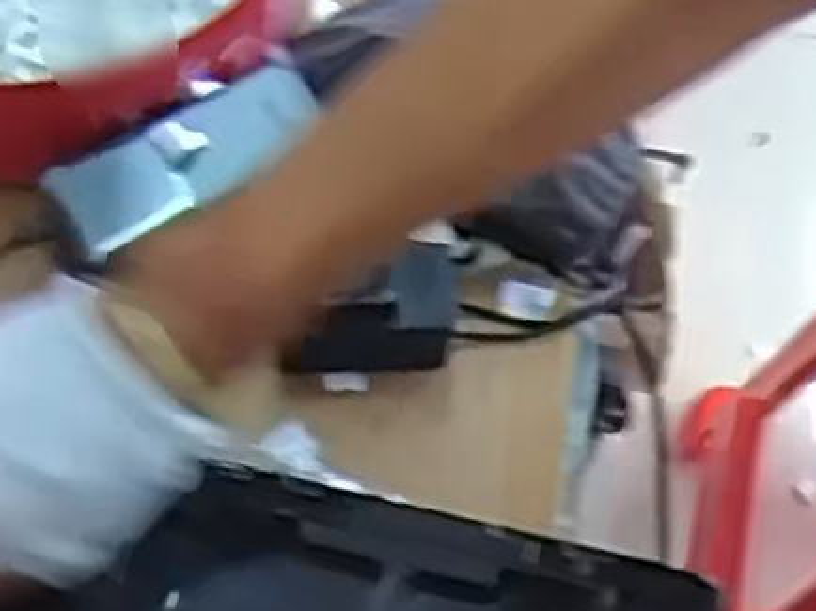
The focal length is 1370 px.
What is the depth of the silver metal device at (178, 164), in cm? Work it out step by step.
Edges: (59, 227), (315, 100)
Physical size ≈ 13.1 cm
Apparent size = √((315 - 59)² + (227 - 100)²) = 286 px
Depth = focal length · physical size / apparent size = 1370 · 13.1 / 286 = 62.8 cm
